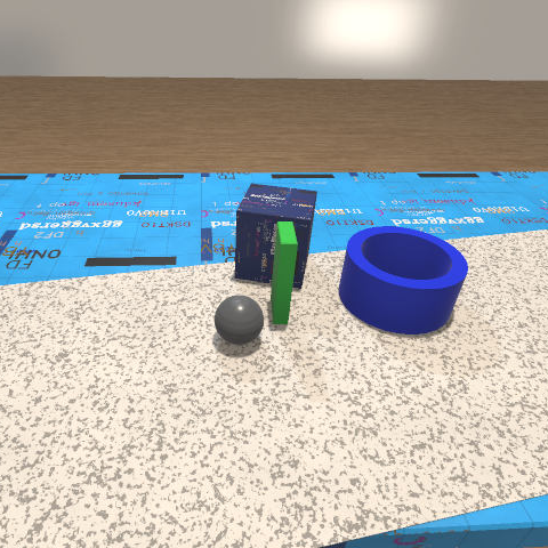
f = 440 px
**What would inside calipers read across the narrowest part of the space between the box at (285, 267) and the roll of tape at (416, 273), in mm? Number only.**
53

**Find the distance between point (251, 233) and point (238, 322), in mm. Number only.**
100

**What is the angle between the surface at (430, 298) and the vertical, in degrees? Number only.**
0

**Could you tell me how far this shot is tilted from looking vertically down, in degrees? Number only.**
55

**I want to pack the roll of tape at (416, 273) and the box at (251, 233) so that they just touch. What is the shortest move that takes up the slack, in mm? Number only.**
34

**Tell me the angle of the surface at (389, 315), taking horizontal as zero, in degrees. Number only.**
90

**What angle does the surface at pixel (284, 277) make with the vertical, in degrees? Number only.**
0

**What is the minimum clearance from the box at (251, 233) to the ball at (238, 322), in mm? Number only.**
61

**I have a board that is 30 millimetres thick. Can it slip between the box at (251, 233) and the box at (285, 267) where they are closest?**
No.

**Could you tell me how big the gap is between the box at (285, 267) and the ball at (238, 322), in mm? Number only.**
15

